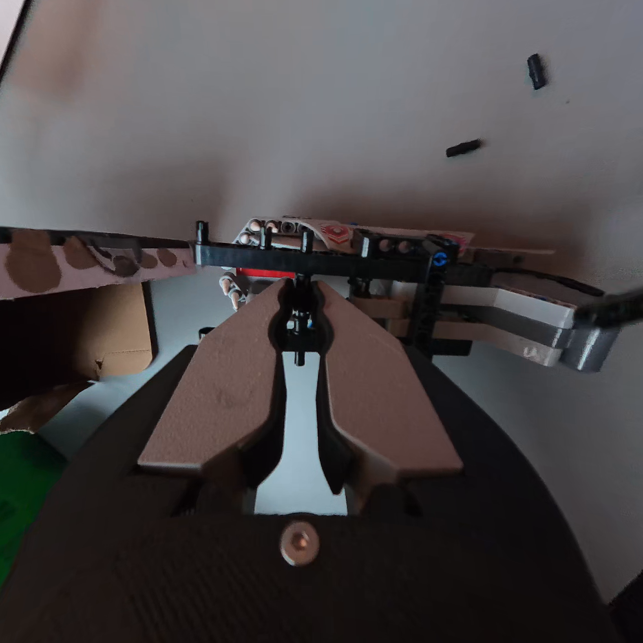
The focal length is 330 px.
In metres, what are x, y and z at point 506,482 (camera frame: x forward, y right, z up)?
(0.065, 0.035, -0.030)

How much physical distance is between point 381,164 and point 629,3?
5.43 inches

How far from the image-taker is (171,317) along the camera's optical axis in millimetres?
232

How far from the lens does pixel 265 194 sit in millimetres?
209

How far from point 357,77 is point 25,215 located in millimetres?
258

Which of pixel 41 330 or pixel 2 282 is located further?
pixel 41 330

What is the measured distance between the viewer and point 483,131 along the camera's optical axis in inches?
7.38

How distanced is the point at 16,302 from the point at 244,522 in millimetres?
300

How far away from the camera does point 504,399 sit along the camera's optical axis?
208mm

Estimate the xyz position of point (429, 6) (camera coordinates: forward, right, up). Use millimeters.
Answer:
(181, 60, 175)

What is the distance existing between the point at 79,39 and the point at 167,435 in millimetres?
291

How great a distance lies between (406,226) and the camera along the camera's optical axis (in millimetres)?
201

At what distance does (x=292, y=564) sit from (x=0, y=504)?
10.57 inches

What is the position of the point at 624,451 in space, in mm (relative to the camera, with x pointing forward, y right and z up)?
(203, 175, -75)

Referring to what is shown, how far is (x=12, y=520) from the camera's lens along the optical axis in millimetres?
201

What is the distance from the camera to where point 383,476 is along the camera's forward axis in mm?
66

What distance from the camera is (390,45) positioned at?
0.187 meters

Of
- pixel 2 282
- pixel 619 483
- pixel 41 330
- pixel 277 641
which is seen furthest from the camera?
pixel 41 330

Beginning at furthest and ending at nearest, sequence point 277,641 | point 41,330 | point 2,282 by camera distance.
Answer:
point 41,330
point 2,282
point 277,641

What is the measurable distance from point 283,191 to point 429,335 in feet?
0.439

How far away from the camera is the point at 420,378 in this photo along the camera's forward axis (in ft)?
0.284

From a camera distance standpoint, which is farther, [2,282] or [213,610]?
[2,282]

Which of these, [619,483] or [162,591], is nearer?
[162,591]
